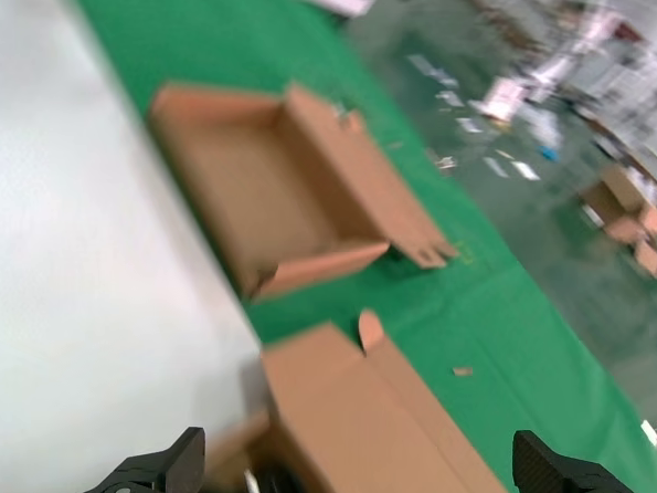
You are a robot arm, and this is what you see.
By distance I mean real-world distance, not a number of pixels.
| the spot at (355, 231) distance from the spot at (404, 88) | 3074 millimetres. |
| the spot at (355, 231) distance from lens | 527 millimetres. |
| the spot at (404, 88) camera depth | 3311 millimetres. |
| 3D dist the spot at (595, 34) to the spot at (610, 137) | 1386 millimetres. |
